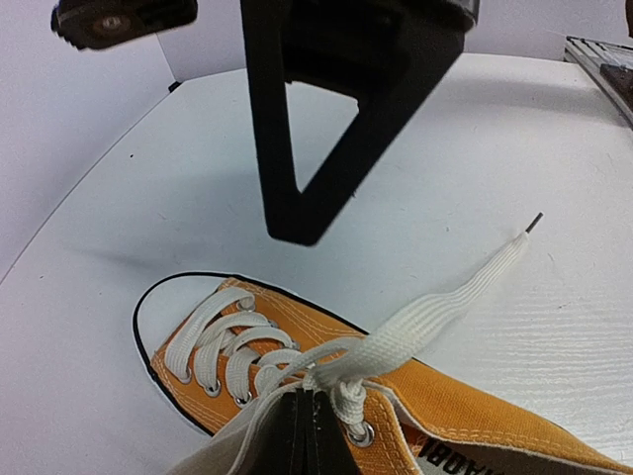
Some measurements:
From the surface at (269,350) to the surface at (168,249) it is 17.2 centimetres.
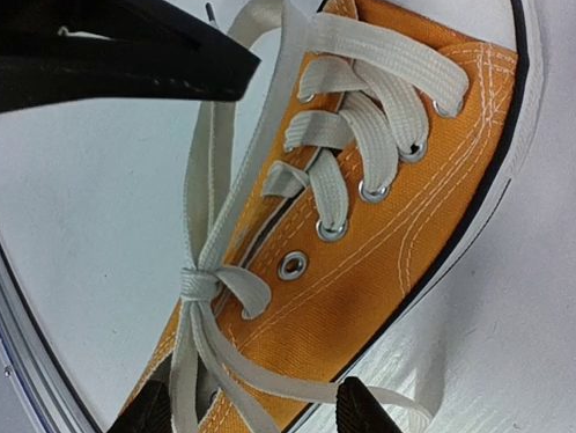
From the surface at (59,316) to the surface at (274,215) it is 26.9 centimetres.
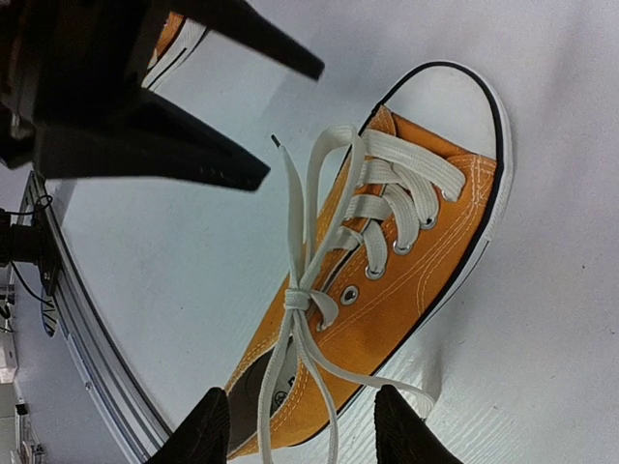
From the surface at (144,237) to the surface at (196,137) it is 22.8 centimetres.
